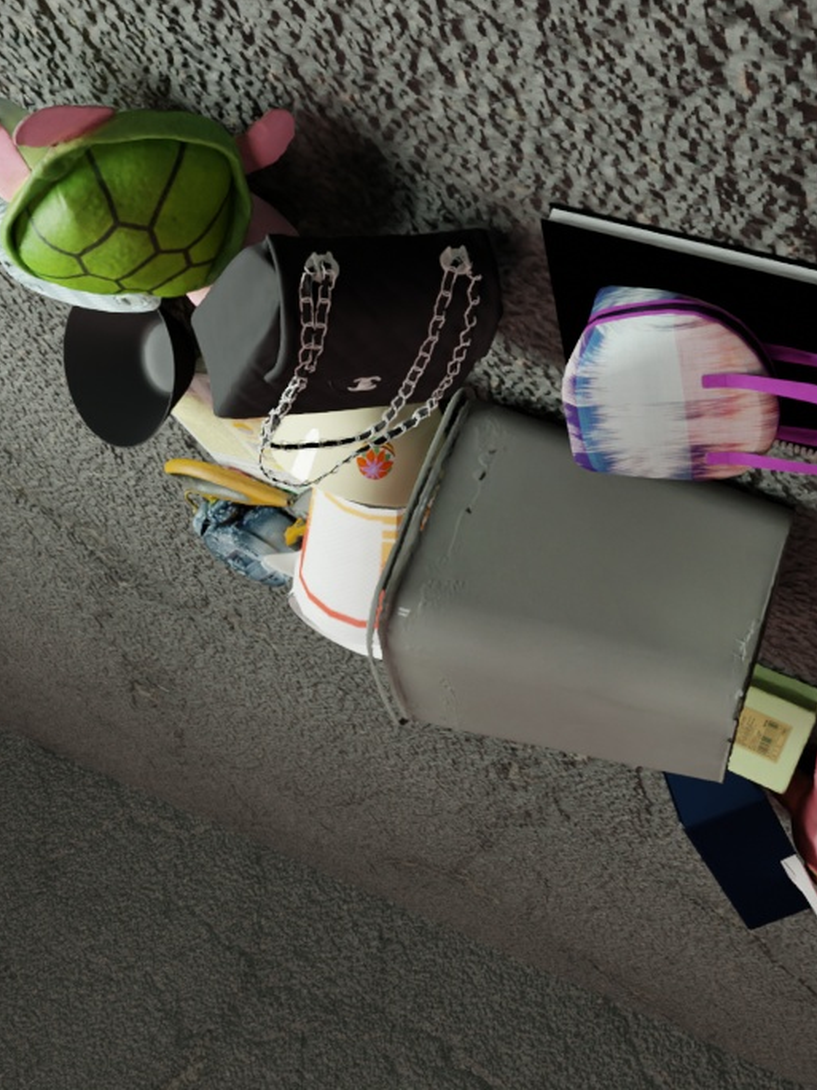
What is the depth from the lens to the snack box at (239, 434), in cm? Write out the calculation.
Edges: (183, 395), (293, 491)
Real size parallel to the image plane ≈ 11.5 cm
Apparent size = √((293 - 183)² + (491 - 395)²) = 146 px
Focal length ≈ 1460 px
Depth = focal length × real size / apparent size = 1460 × 11.5 / 146 = 115.0 cm
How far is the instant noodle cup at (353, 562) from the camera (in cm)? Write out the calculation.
Edges: (358, 502), (326, 639)
Real size parallel to the image plane ≈ 10.1 cm
Apparent size = √((358 - 326)² + (639 - 502)²) = 141 px
Depth = focal length × real size / apparent size = 1460 × 10.1 / 141 = 104.6 cm
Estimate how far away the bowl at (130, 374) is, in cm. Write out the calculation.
Edges: (130, 313), (130, 447)
Real size parallel to the image plane ≈ 9.8 cm
Apparent size = 447 - 313 = 134 px
Depth = focal length × real size / apparent size = 1460 × 9.8 / 134 = 106.8 cm
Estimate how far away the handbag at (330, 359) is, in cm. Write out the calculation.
Edges: (194, 326), (498, 326)
Real size parallel to the image plane ≈ 16.5 cm
Apparent size = 498 - 194 = 304 px
Depth = focal length × real size / apparent size = 1460 × 16.5 / 304 = 79.2 cm
